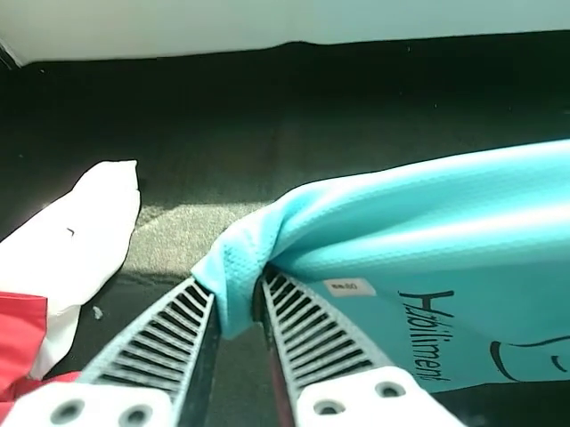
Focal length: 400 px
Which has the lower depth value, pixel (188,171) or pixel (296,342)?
Pixel (296,342).
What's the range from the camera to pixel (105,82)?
65.9cm.
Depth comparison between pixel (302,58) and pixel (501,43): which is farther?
Pixel (302,58).
